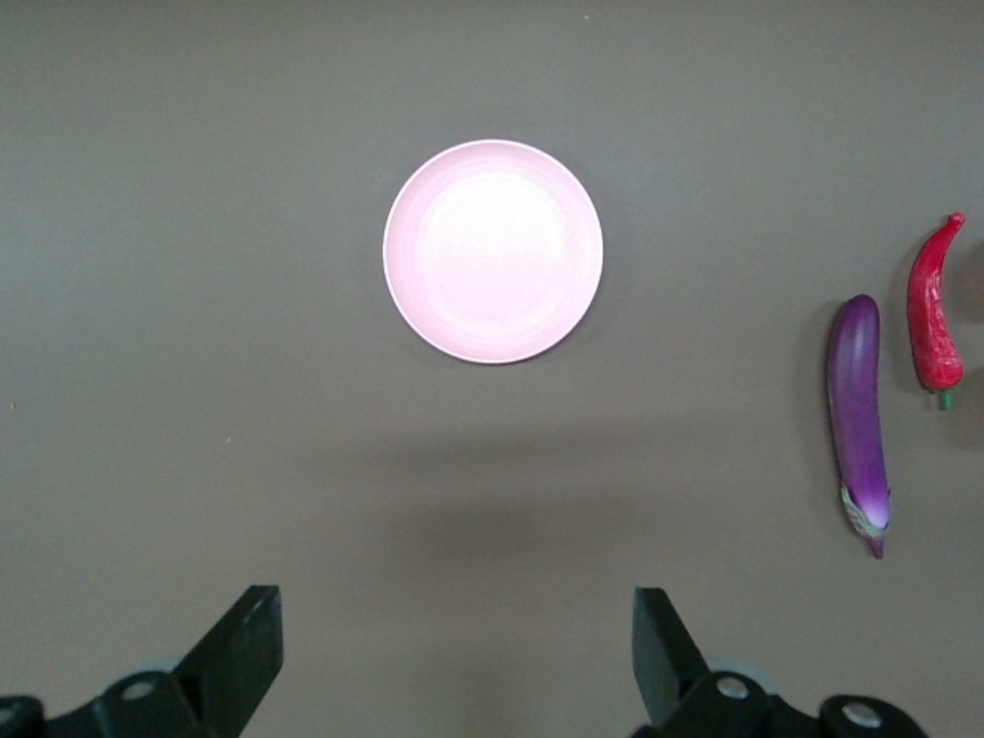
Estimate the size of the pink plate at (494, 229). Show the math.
Actual span ≈ 19.9 cm
Edges: (493, 140), (493, 363)
Apparent span = 363 − 140 = 223 px
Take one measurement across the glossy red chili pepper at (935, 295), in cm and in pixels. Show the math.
Actual span ≈ 14.4 cm
Edges: (935, 232), (935, 391)
Apparent span = 391 − 232 = 159 px
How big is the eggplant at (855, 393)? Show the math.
Actual span ≈ 22.6 cm
Edges: (850, 299), (864, 539)
Apparent span = √((864 − 850)² + (539 − 299)²) = 240 px
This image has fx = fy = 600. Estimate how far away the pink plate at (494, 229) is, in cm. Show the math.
Depth = focal length × actual span / apparent span = 600 × 19.9 / 223 = 53.5 cm
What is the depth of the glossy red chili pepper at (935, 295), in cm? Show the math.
Depth = focal length × actual span / apparent span = 600 × 14.4 / 159 = 54.3 cm
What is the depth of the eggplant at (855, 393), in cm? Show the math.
Depth = focal length × actual span / apparent span = 600 × 22.6 / 240 = 56.5 cm
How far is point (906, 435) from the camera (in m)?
0.564
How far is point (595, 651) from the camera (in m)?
0.580
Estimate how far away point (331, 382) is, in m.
0.564
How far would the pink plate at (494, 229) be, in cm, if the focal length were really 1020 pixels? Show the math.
Depth = focal length × actual span / apparent span = 1020 × 19.9 / 223 = 91.0 cm
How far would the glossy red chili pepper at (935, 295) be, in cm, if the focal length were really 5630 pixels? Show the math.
Depth = focal length × actual span / apparent span = 5630 × 14.4 / 159 = 509.9 cm
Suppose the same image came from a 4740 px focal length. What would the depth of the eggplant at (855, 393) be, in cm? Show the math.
Depth = focal length × actual span / apparent span = 4740 × 22.6 / 240 = 446.4 cm
